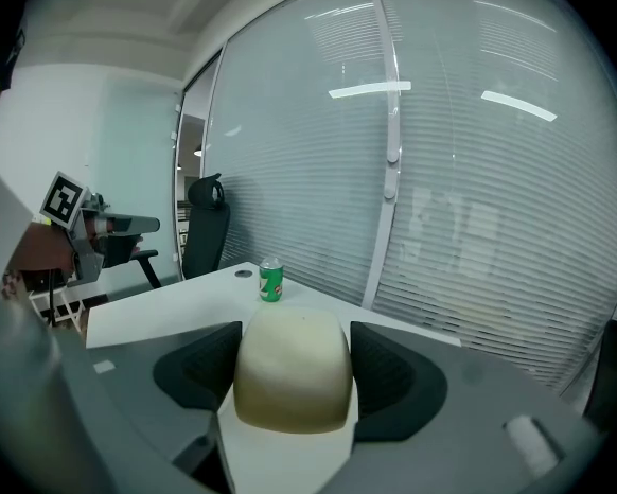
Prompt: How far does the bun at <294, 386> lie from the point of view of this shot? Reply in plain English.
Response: From the lens, the bun at <294, 386> is about 56 mm away.

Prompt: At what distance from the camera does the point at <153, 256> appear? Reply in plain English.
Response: The point at <153, 256> has a depth from the camera of 716 mm.

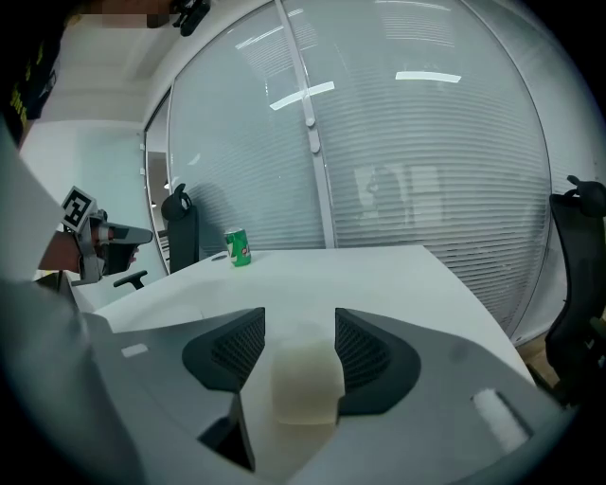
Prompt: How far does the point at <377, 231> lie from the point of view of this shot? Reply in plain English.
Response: From the lens, the point at <377, 231> is about 436 mm away.

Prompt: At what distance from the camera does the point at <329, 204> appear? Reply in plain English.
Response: The point at <329, 204> has a depth from the camera of 460 mm.

